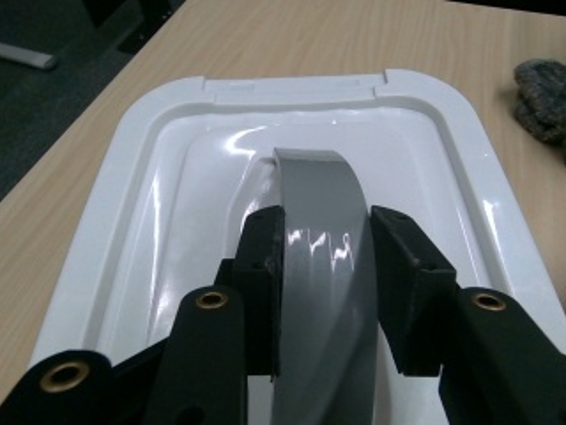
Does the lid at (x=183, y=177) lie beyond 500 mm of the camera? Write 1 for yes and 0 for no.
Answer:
0
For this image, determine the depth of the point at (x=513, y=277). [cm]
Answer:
23.6
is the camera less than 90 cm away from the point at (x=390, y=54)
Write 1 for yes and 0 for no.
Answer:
1
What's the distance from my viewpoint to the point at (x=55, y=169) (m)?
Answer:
0.350
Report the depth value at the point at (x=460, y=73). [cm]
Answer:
39.0
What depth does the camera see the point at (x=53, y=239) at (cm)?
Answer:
30.7
